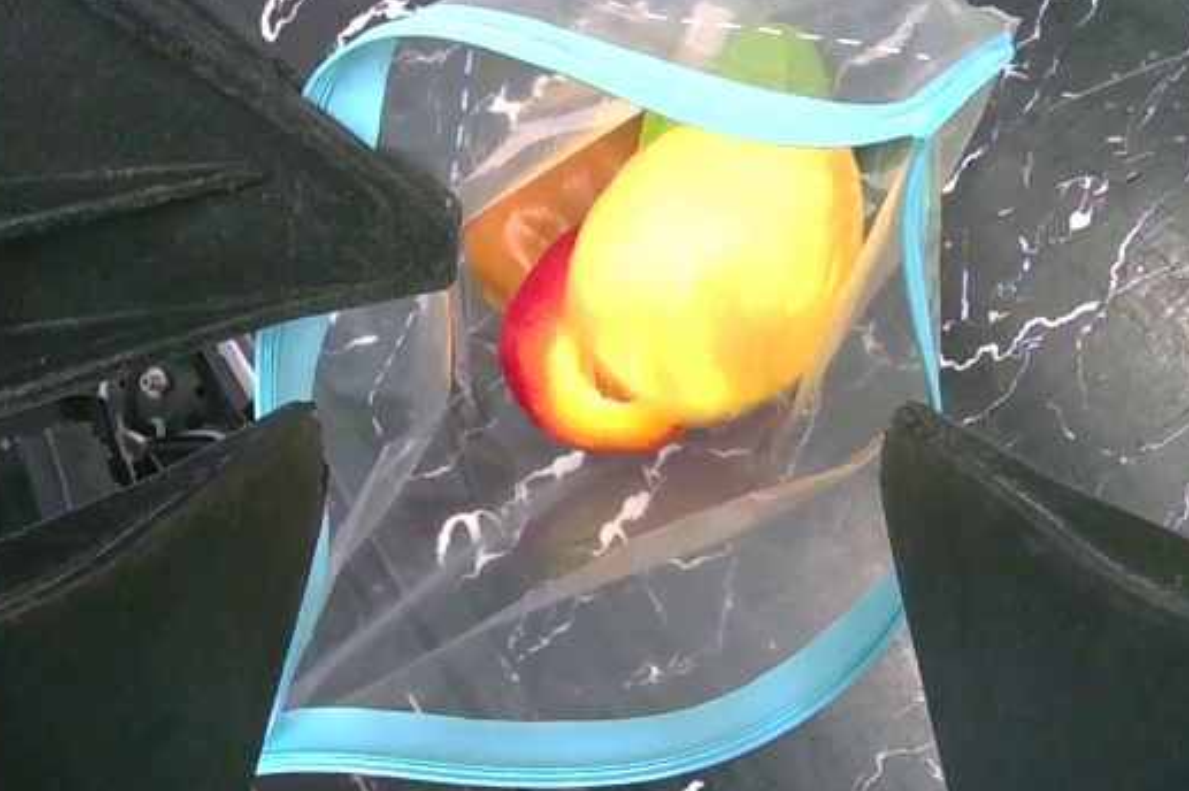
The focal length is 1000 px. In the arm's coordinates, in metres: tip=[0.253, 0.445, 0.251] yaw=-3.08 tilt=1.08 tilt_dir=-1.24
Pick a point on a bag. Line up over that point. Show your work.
Bag: at (601, 601)
Spot straight below the gripper: (893, 420)
Offset right in the image ≈ -0.118 m
Offset up in the image ≈ -0.070 m
Image right, in the arm's axes = (cos(yaw), sin(yaw)) = (cos(-3.08), sin(-3.08)) = (-0.998, -0.062)
Image up, in the arm's axes = (-sin(yaw), cos(yaw)) = (0.062, -0.998)
Move = offset right * image right + offset up * image up = -0.118 * (-0.998, -0.062) + (-0.070) * (0.062, -0.998) = (0.113, 0.077) m
Goal = tip + move = (0.253, 0.445) + (0.113, 0.077) = (0.366, 0.522) m
Length of the move = sqrt(0.113^2 + 0.077^2) = 0.137 m
Lined up to begin with (within 0.02 m)? 0.137 >= 0.02, so no
